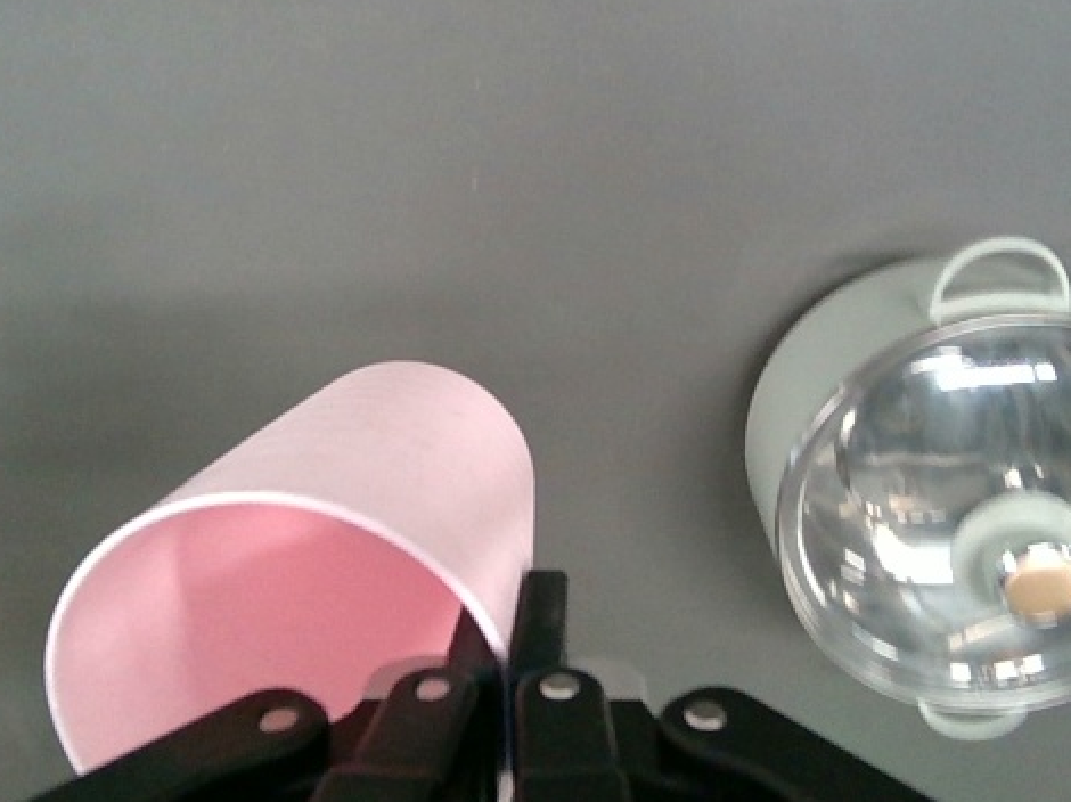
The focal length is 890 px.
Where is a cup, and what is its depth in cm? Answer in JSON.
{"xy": [320, 559], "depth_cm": 20.0}
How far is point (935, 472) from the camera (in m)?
0.584
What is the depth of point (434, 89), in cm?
55.2
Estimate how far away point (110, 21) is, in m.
0.551
